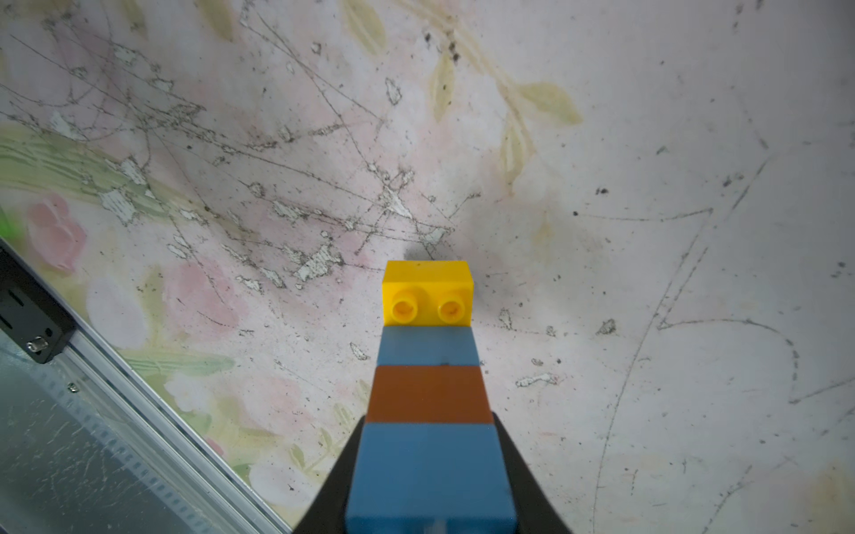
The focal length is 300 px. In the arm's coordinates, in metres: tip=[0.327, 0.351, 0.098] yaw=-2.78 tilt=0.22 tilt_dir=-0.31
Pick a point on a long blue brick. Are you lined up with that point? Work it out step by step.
Long blue brick: at (429, 471)
Where the gripper would land: (449, 308)
Offset right in the image ≈ 0.005 m, after correcting for the viewing angle (in raw pixels, the point is left of the landing spot)
Offset up in the image ≈ 0.017 m, after correcting for the viewing angle (in raw pixels, the point is below the landing spot)
Image right, in the arm's axes = (cos(yaw), sin(yaw)) = (cos(-2.78), sin(-2.78)) = (-0.935, -0.354)
Image up, in the arm's axes = (-sin(yaw), cos(yaw)) = (0.354, -0.935)
Move = offset right × image right + offset up × image up = 0.005 × (-0.935, -0.354) + 0.017 × (0.354, -0.935) = (0.001, -0.018) m
Goal = tip + move = (0.327, 0.351) + (0.001, -0.018) = (0.328, 0.333) m
Length of the move = √(0.001² + (-0.018)²) = 0.018 m
Lined up (within 0.02 m)? 0.018 < 0.02, so yes
